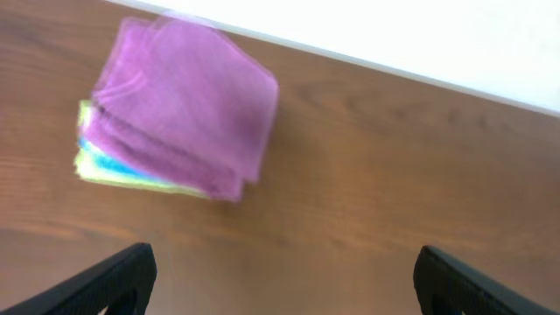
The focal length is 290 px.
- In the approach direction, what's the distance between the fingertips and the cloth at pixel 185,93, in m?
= 0.190
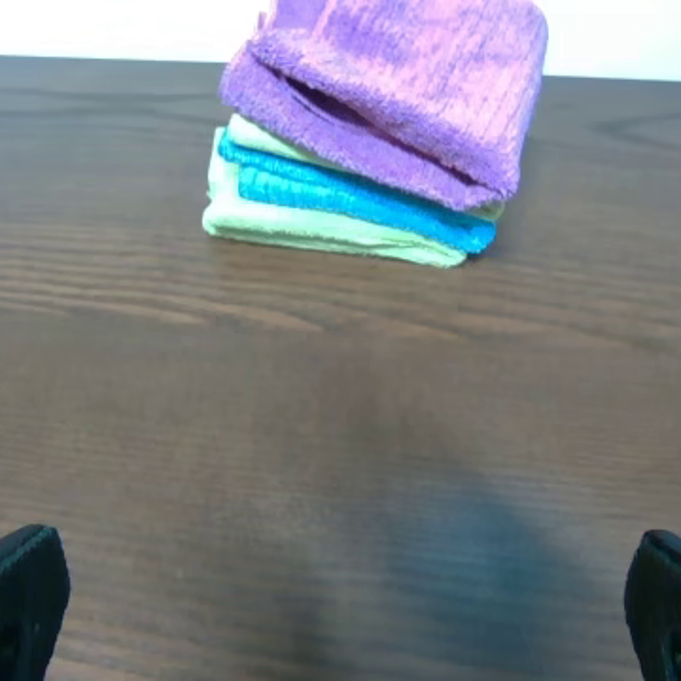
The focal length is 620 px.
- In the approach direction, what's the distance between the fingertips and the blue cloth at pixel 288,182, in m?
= 0.269
